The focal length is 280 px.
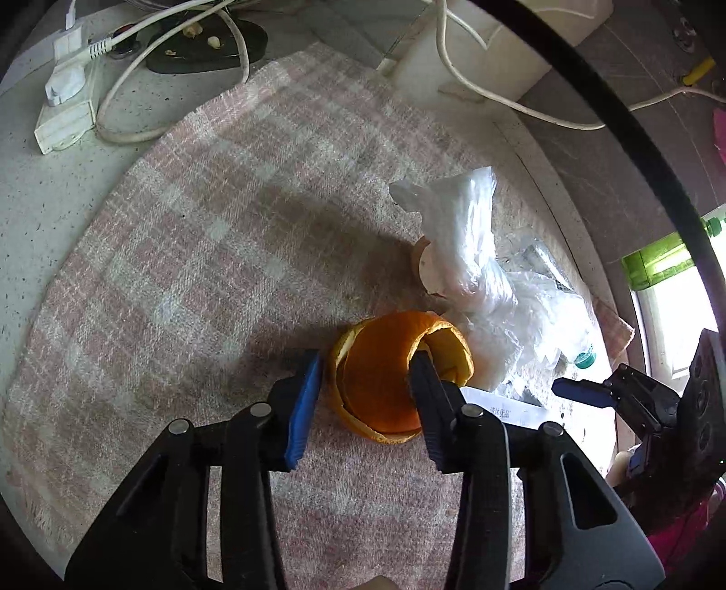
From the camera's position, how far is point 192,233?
121 millimetres

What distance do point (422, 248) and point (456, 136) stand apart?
18.2 centimetres

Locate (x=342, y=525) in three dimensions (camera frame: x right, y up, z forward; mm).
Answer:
(-11, -125, 111)

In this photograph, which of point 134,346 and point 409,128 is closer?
point 134,346

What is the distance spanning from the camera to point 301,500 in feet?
0.35

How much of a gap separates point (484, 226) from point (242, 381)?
14.0 centimetres

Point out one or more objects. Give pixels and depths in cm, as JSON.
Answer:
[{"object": "orange peel", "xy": [386, 377], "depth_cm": 10.7}, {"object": "pink checked cloth", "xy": [204, 254], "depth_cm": 12.2}, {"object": "crumpled plastic bag", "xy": [472, 254], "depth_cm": 13.0}]

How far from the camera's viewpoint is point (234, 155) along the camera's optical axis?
0.469ft

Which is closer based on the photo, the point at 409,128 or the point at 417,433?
the point at 417,433

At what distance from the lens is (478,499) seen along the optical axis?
0.142ft

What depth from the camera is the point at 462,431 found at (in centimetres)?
7.0

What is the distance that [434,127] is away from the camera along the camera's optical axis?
0.799 feet

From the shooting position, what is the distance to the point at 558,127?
31.1 cm

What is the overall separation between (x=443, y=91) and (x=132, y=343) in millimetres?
378

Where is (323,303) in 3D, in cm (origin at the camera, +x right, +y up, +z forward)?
(-2.1, -0.6, 14.6)

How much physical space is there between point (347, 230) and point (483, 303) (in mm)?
90

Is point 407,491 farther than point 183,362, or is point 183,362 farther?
point 407,491

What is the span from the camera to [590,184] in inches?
12.34
